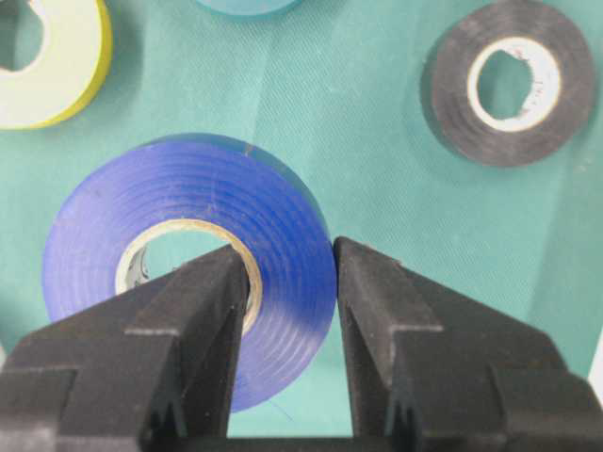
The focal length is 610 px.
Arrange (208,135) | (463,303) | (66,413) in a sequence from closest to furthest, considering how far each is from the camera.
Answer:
(66,413), (463,303), (208,135)

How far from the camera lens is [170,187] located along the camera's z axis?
0.143m

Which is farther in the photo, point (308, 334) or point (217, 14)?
point (217, 14)

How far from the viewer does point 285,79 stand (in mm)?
252

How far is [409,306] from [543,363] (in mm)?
25

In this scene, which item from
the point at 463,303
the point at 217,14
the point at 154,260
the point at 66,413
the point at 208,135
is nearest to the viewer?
the point at 66,413

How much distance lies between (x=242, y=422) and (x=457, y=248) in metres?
0.127

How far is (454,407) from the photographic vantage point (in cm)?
7.8

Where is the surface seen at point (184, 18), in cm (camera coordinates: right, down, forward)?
(-4.6, -8.7, 24.4)

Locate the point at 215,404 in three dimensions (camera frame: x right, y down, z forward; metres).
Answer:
(-0.017, 0.034, 0.122)

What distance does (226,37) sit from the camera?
247 millimetres

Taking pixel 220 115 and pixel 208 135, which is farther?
pixel 220 115

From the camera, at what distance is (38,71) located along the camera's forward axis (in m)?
0.230

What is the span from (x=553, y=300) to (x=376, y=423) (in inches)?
7.67

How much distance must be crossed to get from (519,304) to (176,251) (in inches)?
6.14

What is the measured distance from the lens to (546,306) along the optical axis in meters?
0.280

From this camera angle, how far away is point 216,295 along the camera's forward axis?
0.392ft

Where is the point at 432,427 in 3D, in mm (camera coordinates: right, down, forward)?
(17, 25, 78)

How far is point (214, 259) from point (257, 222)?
0.66 inches

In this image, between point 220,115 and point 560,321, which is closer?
point 220,115

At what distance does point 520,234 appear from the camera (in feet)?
0.890

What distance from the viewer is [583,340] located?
10.61 inches

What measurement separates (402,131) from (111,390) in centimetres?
20.3
